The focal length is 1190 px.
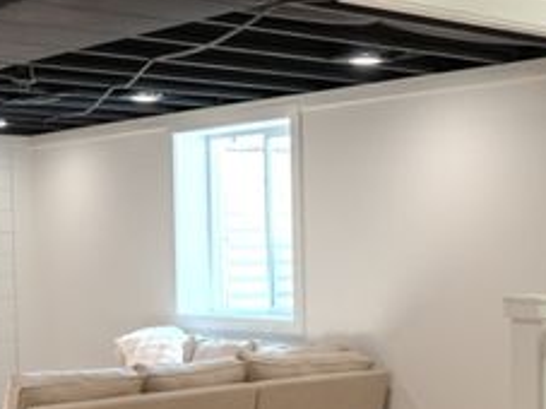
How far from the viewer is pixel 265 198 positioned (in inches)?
309

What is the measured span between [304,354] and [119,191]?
3.02m

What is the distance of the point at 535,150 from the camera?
5.90m

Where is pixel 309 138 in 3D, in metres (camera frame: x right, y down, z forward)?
(0.22, -0.39, 7.15)

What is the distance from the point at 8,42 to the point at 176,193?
444cm

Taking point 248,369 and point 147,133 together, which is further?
point 147,133

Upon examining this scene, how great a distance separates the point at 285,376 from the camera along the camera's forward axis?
607 centimetres

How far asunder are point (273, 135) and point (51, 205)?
8.29 ft

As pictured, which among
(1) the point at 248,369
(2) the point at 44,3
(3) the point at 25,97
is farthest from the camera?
(3) the point at 25,97

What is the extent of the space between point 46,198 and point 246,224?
2275 mm

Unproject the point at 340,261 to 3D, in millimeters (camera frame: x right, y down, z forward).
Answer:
(394, 329, 6954)

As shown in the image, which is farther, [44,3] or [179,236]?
[179,236]

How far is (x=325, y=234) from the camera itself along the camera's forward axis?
278 inches

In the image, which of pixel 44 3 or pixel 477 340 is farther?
pixel 477 340

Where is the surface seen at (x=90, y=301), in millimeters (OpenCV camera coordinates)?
(-1371, 744, 9227)

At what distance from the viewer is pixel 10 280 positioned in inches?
380

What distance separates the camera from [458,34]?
5.21m

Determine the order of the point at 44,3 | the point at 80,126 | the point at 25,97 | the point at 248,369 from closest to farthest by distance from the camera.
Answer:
the point at 44,3 < the point at 248,369 < the point at 25,97 < the point at 80,126

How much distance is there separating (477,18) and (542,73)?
3.90ft

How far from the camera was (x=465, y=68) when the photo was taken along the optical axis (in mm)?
6253

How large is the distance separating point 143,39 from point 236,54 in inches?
23.1

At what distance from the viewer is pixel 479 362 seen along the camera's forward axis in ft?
20.1

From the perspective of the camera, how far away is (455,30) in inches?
201
